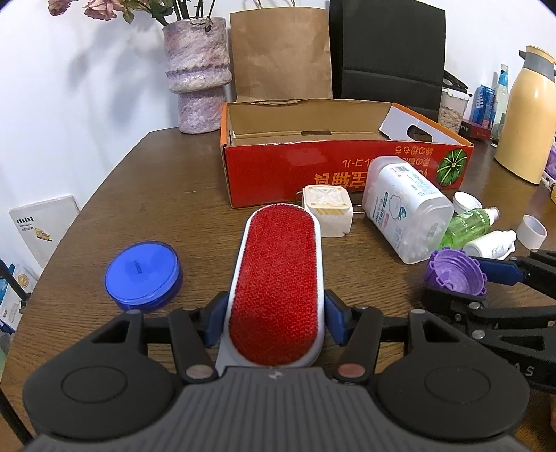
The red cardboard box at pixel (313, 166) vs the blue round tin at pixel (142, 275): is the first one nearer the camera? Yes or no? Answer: no
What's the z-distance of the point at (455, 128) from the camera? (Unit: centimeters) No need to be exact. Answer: About 52 cm.
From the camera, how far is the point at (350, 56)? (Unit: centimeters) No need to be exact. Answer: It's 41 cm away.
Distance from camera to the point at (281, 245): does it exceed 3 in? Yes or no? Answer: yes
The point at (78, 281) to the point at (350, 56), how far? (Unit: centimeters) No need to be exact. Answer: They're about 56 cm apart.
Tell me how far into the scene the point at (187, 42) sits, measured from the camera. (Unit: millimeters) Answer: Somewhere near 352 mm.
